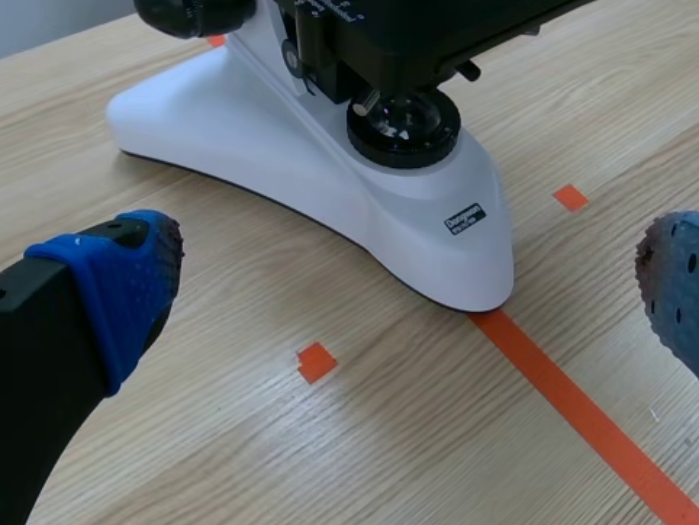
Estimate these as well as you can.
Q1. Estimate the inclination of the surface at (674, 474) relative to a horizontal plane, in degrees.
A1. 0

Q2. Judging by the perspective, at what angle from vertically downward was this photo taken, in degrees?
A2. 35

